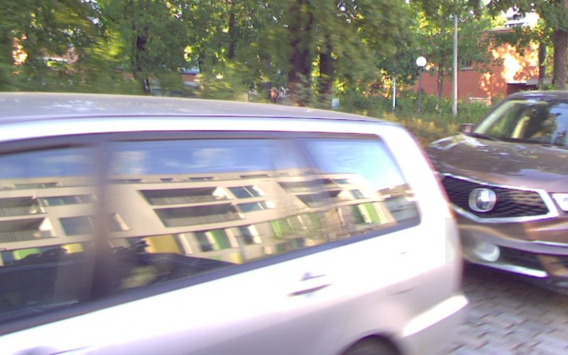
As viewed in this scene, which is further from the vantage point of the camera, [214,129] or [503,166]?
[503,166]

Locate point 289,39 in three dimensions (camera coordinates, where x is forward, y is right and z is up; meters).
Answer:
(9.04, 0.09, 2.08)

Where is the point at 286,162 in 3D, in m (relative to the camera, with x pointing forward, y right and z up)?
(3.29, 0.01, 0.08)

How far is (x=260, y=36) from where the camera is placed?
8885mm

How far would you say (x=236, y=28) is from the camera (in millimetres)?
25243

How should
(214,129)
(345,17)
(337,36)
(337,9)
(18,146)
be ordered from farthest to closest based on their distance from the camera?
(345,17) → (337,9) → (337,36) → (214,129) → (18,146)

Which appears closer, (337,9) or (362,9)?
(362,9)

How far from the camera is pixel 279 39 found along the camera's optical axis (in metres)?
9.02

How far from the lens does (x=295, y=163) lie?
330 cm

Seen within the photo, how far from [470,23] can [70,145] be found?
4323cm

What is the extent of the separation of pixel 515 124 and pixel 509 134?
3.79 ft

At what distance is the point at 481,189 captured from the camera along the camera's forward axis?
4.59 metres

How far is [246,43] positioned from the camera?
31.2 feet

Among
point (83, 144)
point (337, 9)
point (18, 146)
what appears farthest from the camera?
point (337, 9)

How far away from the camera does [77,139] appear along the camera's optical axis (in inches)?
65.7

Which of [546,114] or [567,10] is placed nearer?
[546,114]

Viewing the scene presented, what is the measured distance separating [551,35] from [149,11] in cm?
1365

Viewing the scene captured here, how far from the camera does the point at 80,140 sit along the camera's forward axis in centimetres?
166

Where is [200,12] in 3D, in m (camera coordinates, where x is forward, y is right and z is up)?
(22.87, -3.38, 6.37)

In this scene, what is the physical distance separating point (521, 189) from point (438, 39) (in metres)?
40.8

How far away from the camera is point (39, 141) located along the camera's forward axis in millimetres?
1575

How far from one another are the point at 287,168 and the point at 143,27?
1880cm

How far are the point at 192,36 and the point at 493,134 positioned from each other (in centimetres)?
2171
